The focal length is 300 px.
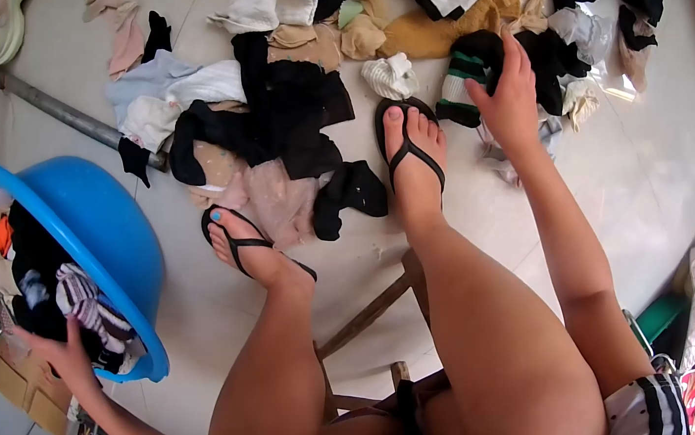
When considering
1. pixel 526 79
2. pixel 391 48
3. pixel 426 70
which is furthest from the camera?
pixel 426 70

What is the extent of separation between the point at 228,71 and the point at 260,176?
0.487 feet

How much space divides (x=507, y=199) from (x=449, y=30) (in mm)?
332

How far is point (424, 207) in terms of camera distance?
419 millimetres

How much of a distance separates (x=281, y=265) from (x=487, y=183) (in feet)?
1.250

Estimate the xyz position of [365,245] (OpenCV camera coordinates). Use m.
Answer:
(0.033, 0.050, 0.542)

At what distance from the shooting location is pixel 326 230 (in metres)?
0.469

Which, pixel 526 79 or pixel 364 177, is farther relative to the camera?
pixel 364 177

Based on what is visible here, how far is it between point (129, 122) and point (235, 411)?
39.5cm

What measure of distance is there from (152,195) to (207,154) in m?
0.212

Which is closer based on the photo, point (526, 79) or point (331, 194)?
point (526, 79)

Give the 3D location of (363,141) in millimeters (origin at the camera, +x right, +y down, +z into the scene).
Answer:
(23, -111, 433)

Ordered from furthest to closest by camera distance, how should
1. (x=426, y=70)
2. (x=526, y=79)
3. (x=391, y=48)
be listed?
(x=426, y=70), (x=391, y=48), (x=526, y=79)

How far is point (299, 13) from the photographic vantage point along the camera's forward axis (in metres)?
0.290

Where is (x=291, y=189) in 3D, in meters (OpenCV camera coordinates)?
(-0.079, -0.039, 0.423)

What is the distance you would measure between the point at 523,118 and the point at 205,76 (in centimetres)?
38.5

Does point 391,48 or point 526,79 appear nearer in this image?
point 526,79

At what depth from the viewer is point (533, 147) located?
278 millimetres

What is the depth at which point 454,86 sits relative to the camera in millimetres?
354

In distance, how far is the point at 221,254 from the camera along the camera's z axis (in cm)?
49.1

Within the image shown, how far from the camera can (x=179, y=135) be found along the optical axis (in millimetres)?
302

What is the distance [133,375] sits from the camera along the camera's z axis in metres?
0.431

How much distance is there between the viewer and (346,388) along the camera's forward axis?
29.98 inches
